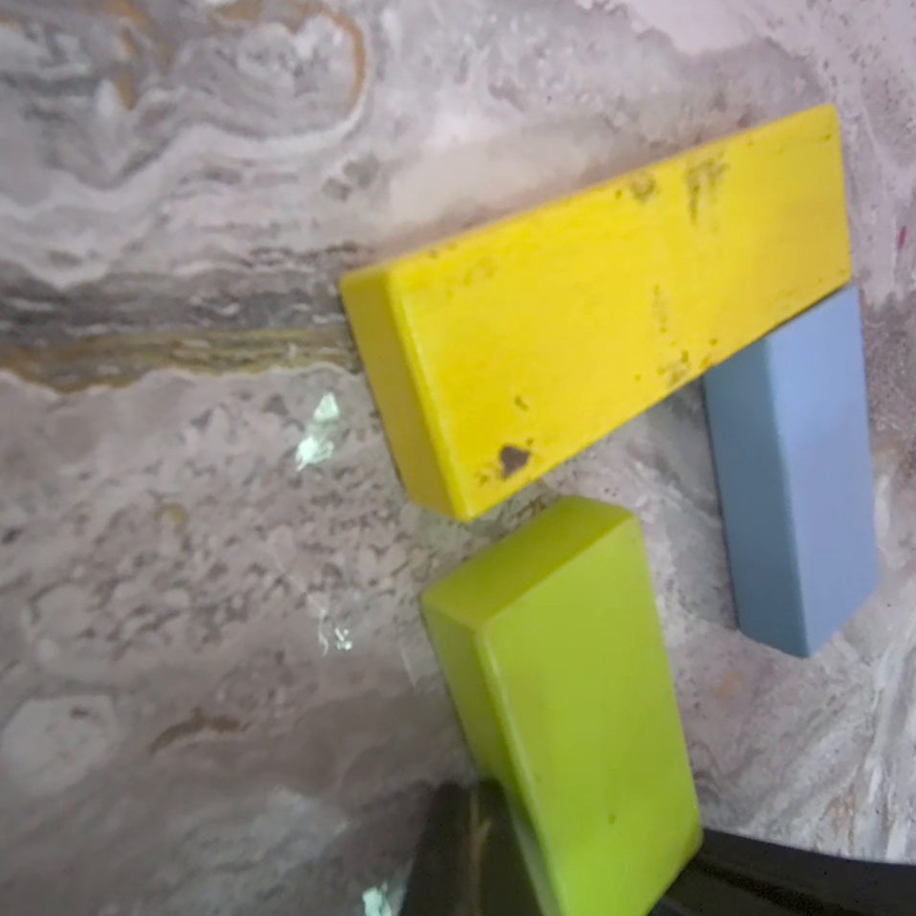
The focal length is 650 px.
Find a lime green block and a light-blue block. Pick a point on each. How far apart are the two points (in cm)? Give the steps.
Lime green block: at (544, 625), depth ≈ 8.4 cm
Light-blue block: at (787, 396), depth ≈ 10.9 cm
Difference across the image ≈ 5.3 cm
Depth difference = 10.9 - 8.4 = 2.5 cm
Distance = √(difference across the image² + depth difference²) = √(5.3² + 2.5²) = 5.9 cm
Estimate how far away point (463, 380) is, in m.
0.073
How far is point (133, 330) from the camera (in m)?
0.067
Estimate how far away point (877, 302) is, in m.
0.152
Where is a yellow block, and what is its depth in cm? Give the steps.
Pixel: (523, 332)
Edge pixels: (581, 192), (656, 401)
Apparent size = √((656 - 581)² + (401 - 192)²) = 222 px
Actual size ≈ 2.8 cm
Depth = focal length × actual size / apparent size = 650 × 2.8 / 222 = 8.2 cm
